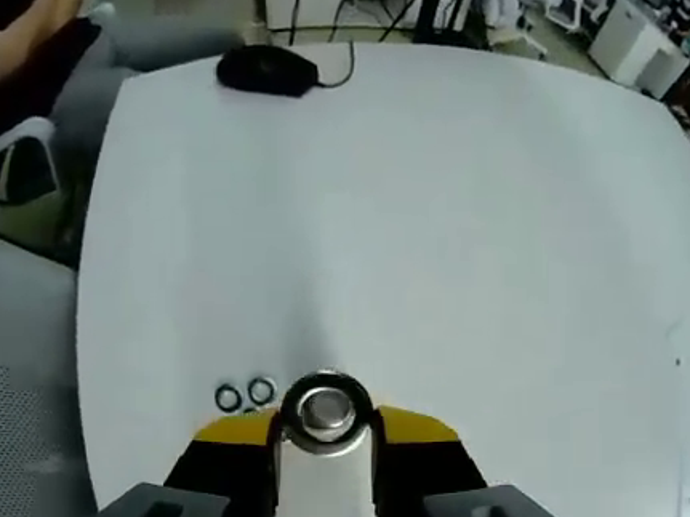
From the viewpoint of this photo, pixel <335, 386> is 12.7 centimetres away.
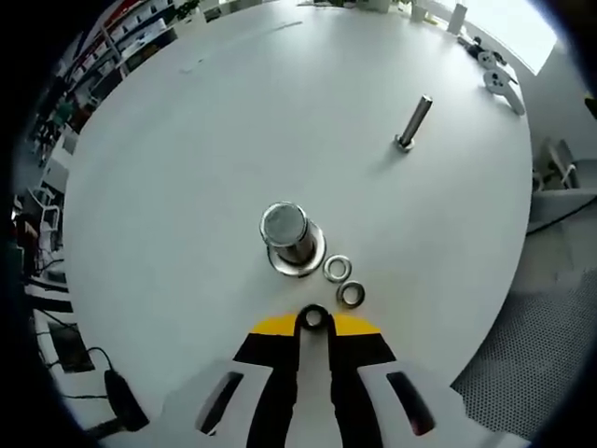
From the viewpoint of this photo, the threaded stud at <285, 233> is 7.2 centimetres away.
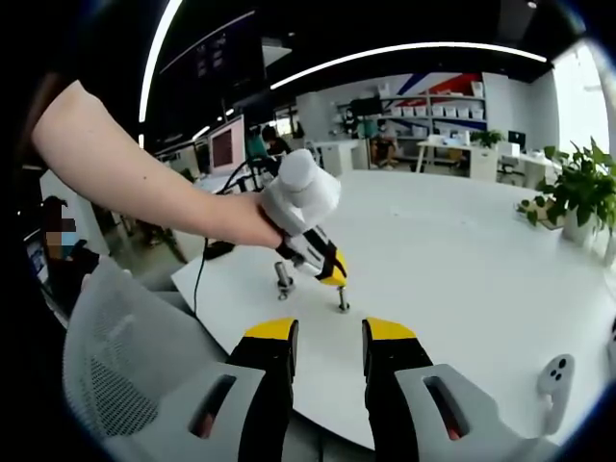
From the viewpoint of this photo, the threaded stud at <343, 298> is 32.4 centimetres away.
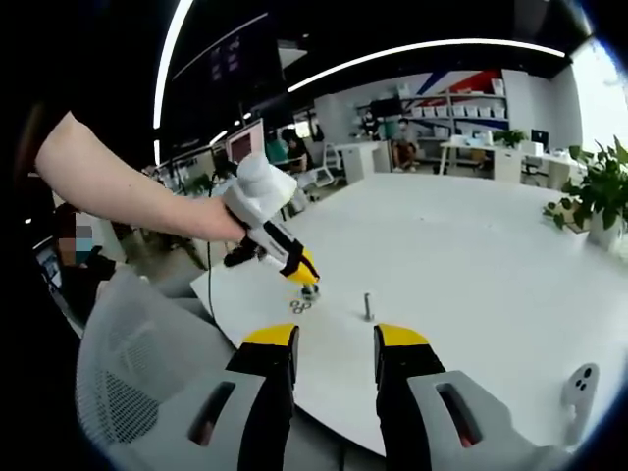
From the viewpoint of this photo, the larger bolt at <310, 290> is 39.7 centimetres away.
